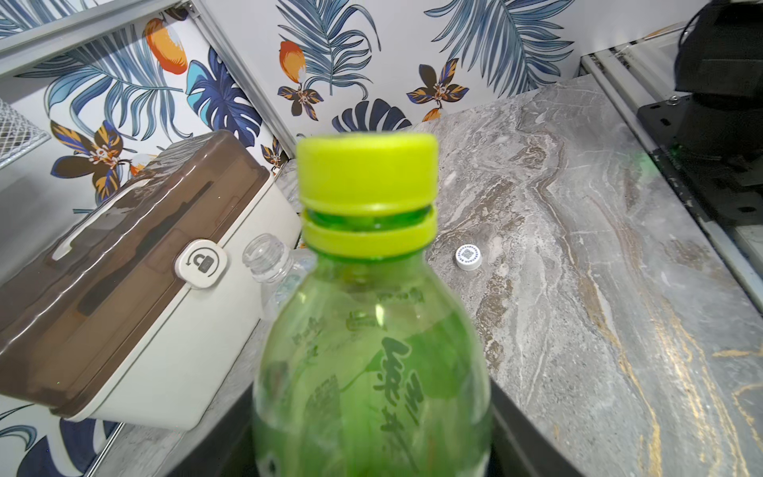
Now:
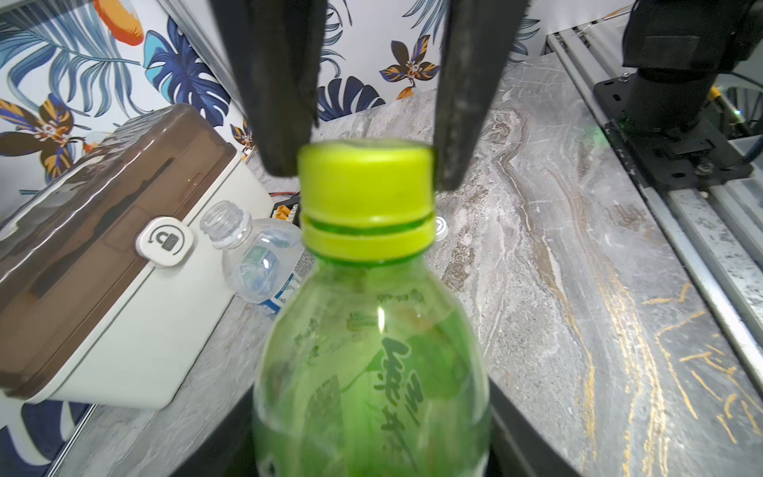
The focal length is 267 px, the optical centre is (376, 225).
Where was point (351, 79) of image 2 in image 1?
[378, 101]
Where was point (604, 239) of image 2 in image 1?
[660, 278]
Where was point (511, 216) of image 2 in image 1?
[551, 247]
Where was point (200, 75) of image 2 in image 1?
[235, 99]
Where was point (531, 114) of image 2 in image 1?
[569, 138]
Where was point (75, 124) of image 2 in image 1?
[124, 148]
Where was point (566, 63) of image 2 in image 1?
[604, 85]
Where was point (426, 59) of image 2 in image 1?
[453, 81]
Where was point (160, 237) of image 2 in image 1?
[197, 260]
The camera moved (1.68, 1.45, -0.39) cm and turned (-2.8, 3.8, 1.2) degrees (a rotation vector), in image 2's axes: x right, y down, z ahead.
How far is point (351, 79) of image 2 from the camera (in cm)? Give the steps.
Match in image 1: (378, 101)
Lens distortion: small, but non-square pixels can throw off triangulation
Estimated depth ≈ 66.2 cm
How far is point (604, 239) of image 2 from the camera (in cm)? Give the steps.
Match in image 1: (660, 278)
Lens distortion: small
Without the rotation = (660, 278) rotated by (2.8, -3.8, -1.2) degrees = (624, 256)
Disparity in x = 624 − 604 = 20 px
Pixels from centre = 624 − 376 = 248 px
Depth = (focal length × move right − pixels from centre × move ahead) / disparity = (267 × 1.68 − 248 × (-0.39)) / 20 = (448.56 − (-96.72)) / 20 = 545.28 / 20 = 27.3 cm
